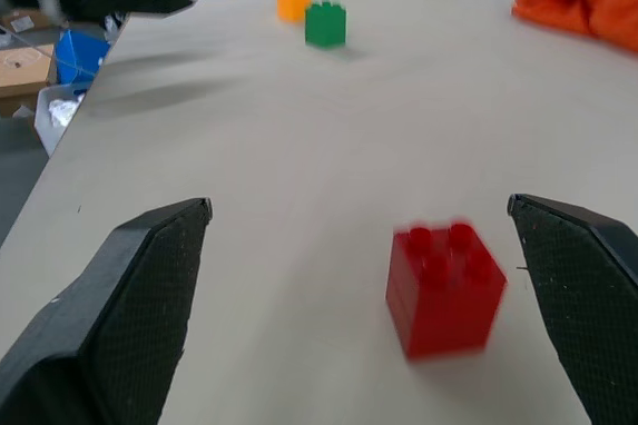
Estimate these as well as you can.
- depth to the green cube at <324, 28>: 452 mm
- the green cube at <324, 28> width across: 42 mm
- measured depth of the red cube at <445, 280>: 142 mm
